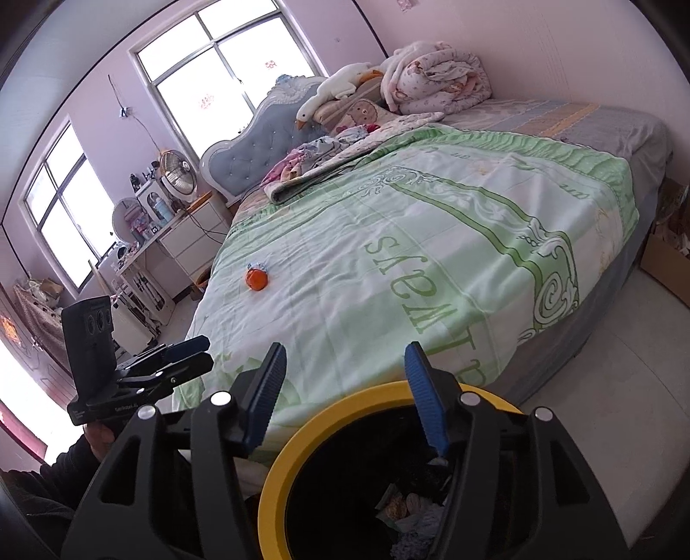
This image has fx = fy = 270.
In this image, the depth of the black bin near 345,495 is roughly 26.9 cm.
The camera sees point 406,229 at a depth of 43.6 cm.
Along the optical axis, point 219,238 is offset behind point 220,282 by 133.2 cm.
The camera's distance to point 504,248 comes out to 31.1 cm.
Out of point 221,193 and point 487,190, closest to the camera is point 487,190.
Seen from the camera, point 227,221 lies at a depth of 199.5 cm.
